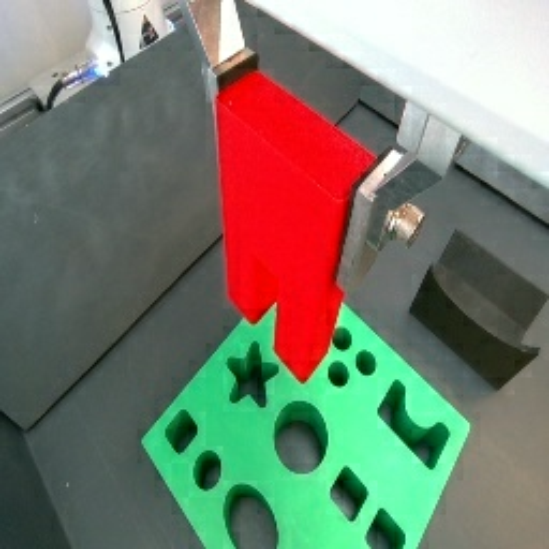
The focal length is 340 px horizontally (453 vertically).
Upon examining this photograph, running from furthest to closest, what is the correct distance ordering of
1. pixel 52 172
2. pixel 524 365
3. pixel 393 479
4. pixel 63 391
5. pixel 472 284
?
1. pixel 472 284
2. pixel 63 391
3. pixel 52 172
4. pixel 524 365
5. pixel 393 479

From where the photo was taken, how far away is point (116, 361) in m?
0.416

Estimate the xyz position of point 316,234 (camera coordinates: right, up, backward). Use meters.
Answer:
(0.018, 0.012, -0.125)

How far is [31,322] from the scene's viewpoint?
36.3 cm

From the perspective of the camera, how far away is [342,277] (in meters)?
0.132

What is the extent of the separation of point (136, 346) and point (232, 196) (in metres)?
0.321

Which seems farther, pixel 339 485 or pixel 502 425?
pixel 502 425

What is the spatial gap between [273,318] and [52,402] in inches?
10.52

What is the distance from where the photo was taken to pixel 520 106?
0.060 m

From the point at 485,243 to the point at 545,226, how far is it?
9.8cm

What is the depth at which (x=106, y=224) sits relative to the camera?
1.337 ft

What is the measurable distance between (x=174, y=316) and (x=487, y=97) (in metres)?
0.418

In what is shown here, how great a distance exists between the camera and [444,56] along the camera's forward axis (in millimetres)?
65

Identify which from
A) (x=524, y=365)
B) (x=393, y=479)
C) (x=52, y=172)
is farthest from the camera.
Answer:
(x=52, y=172)

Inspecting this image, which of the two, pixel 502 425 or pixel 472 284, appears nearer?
pixel 502 425

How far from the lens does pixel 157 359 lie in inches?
16.37

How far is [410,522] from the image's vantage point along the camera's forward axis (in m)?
0.289

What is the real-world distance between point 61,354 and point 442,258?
0.490 m

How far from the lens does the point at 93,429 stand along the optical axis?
380 mm

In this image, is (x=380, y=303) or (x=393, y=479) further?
(x=380, y=303)

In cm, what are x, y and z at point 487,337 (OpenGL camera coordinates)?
(23.8, -4.9, -36.0)

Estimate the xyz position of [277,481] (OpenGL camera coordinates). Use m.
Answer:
(0.009, -0.140, -0.306)

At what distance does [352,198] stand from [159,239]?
0.373 metres
